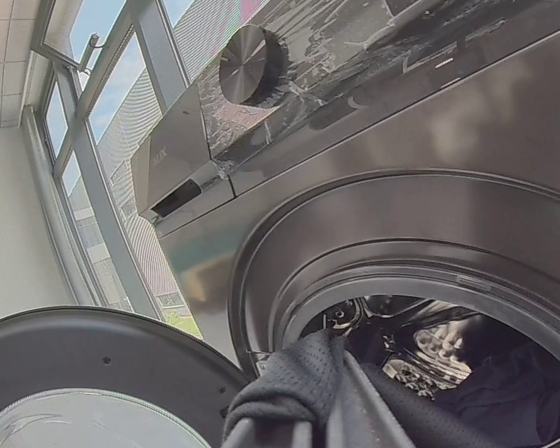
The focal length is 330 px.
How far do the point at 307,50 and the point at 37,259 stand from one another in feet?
13.229

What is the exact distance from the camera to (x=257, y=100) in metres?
0.220

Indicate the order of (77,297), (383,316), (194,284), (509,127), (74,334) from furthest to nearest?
(77,297)
(383,316)
(194,284)
(74,334)
(509,127)

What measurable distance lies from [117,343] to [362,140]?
1.019ft

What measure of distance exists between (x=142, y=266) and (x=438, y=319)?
2.408m

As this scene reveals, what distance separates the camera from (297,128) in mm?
217

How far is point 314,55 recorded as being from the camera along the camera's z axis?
18.4 cm

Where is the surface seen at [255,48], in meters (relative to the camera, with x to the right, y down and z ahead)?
(-0.019, -0.119, 0.203)

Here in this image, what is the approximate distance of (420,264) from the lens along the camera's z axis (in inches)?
8.01

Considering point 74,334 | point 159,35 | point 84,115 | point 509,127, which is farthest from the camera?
point 84,115

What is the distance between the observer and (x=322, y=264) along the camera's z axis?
0.264 metres

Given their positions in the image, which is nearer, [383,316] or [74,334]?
[74,334]

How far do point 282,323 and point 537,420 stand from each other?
304 mm

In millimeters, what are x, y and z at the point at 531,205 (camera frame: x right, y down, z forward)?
(131, -6, 143)

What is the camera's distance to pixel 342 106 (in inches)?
7.42

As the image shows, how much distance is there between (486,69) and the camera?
12.9cm

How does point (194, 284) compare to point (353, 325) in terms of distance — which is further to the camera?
point (353, 325)

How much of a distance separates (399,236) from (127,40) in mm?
2177

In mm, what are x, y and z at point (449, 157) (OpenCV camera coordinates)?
(92, -35, 161)

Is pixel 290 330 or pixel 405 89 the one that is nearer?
pixel 405 89

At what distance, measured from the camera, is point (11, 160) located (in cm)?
321.2

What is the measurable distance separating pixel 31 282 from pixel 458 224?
4.047 metres

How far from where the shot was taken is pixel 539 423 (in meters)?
0.266
